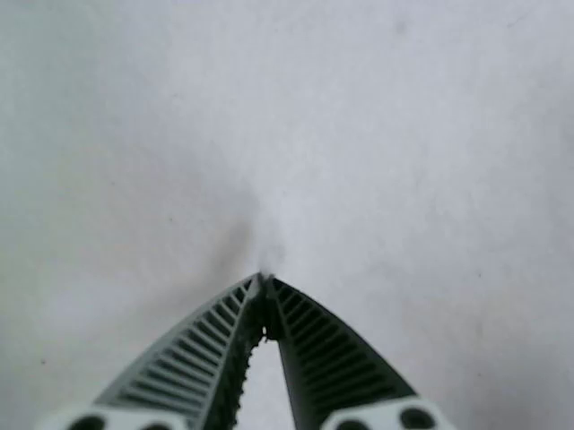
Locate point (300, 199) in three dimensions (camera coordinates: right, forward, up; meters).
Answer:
(0.007, 0.130, 0.003)

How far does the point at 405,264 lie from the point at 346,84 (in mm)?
60

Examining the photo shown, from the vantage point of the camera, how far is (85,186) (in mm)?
131

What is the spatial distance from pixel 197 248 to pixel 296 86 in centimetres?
6.0

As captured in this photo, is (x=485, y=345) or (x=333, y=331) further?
(x=485, y=345)

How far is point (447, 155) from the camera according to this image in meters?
0.128

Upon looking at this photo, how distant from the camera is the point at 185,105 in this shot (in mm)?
126

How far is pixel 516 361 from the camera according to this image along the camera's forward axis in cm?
13.8

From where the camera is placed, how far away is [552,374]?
140 mm

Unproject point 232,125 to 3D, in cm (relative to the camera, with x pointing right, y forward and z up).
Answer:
(-1.4, 12.7, 2.6)

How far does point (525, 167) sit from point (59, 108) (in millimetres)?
148

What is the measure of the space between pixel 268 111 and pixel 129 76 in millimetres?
44

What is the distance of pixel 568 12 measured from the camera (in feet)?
0.407

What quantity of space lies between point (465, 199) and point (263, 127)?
68 mm

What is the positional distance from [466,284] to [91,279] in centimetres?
12.3

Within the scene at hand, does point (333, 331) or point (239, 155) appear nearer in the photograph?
point (333, 331)

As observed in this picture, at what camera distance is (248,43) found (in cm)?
12.6

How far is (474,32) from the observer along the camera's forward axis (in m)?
0.124

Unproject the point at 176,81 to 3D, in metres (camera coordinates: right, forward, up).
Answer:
(-0.031, 0.125, 0.039)

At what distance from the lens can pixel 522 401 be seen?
0.141 metres

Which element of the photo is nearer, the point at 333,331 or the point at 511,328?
the point at 333,331
